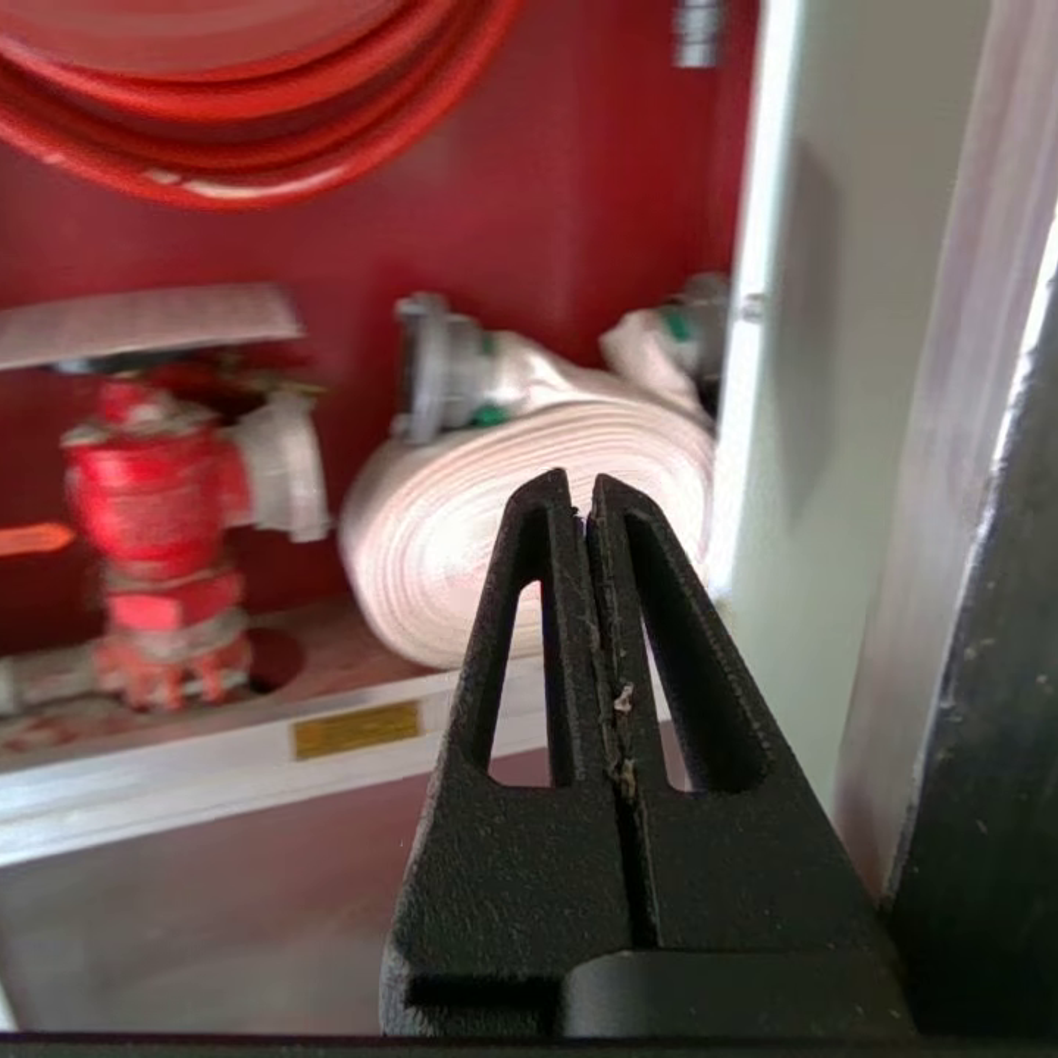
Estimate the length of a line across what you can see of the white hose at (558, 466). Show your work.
True span ≈ 28.0 cm
Edge pixels: (343, 556), (697, 409)
Span in pixels = sqrt((697 - 343)^2 + (556 - 409)^2) = 383 px
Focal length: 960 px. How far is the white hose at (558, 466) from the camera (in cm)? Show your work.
Distance from the camera = focal length * true span / span in pixels = 960 * 28.0 / 383 = 70.2 cm
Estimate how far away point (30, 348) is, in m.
0.54
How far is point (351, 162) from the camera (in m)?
0.57
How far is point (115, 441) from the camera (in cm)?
60.1
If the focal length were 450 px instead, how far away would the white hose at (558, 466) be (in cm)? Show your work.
Distance from the camera = focal length * true span / span in pixels = 450 * 28.0 / 383 = 32.9 cm
